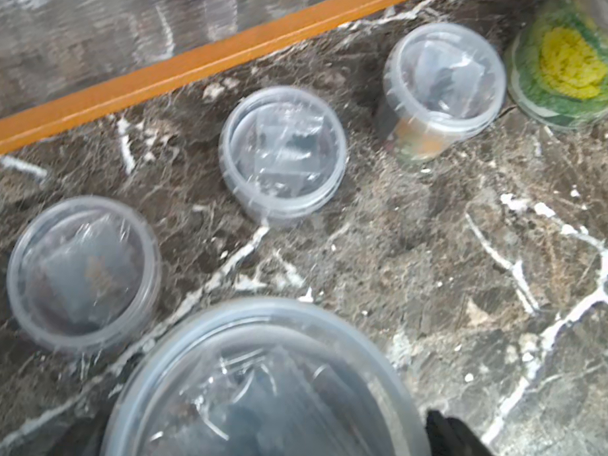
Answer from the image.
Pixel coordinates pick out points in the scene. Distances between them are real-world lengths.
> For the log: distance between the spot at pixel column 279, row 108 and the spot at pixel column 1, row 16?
Somewhere around 234 millimetres.
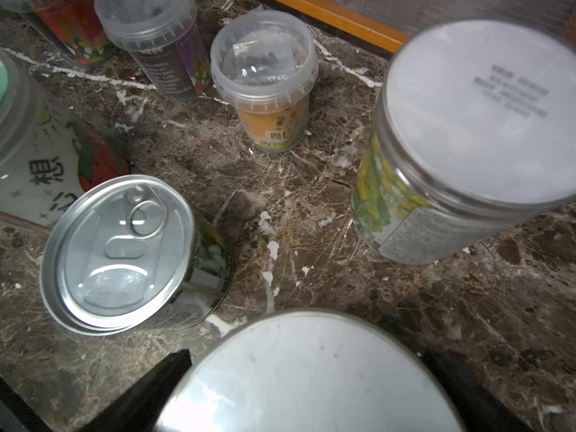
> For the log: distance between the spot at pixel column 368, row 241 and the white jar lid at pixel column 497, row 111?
Somewhere around 95 millimetres.
